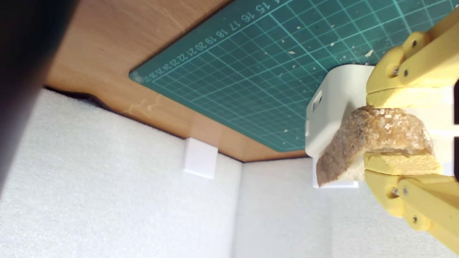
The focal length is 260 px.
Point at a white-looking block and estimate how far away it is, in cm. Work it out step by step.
Pixel: (199, 158)
Edges: (197, 175), (202, 142)
Span in the image = √((202 − 197)² + (175 − 142)²) = 33 px
True span ≈ 6.3 cm
Distance from the camera = focal length × true span / span in the image = 260 × 6.3 / 33 = 49.6 cm
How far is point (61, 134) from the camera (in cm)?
35.6
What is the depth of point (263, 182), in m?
0.534
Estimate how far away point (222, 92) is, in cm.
30.7
